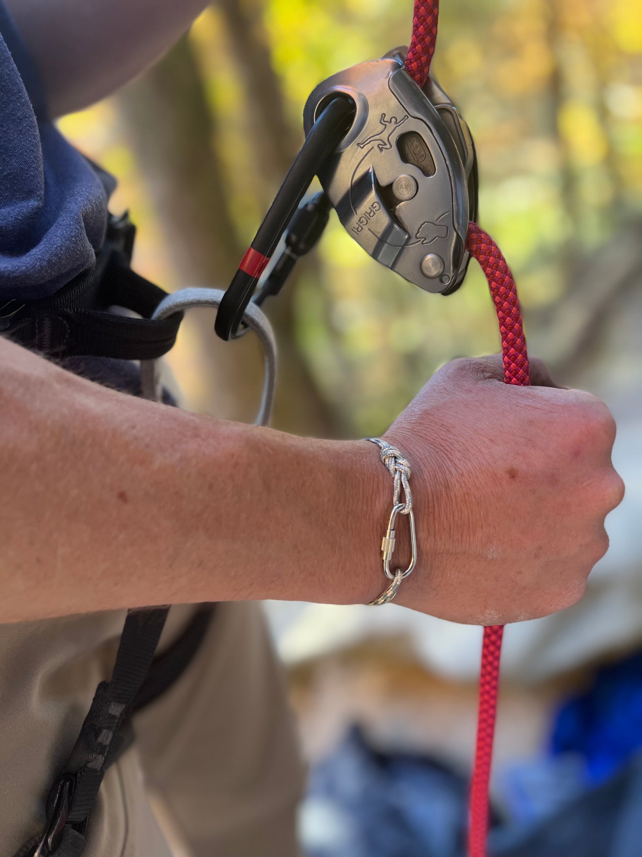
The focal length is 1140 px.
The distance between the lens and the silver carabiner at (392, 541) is 42.4 centimetres.
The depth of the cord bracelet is 42.1 centimetres.
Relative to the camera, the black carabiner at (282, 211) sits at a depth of 44.7 centimetres.
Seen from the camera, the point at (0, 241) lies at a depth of 43.8 centimetres.
